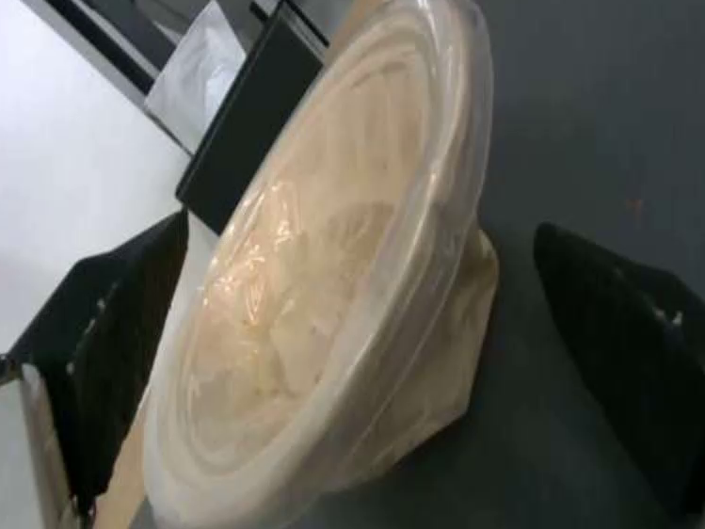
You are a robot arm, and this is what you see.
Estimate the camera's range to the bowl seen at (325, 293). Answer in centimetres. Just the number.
19.2
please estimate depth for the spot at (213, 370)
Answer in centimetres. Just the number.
19.5
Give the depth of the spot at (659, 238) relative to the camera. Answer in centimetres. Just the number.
13.0
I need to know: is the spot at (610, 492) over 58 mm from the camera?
Yes
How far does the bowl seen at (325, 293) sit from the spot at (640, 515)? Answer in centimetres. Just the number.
11.9
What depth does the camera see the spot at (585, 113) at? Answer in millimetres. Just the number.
172
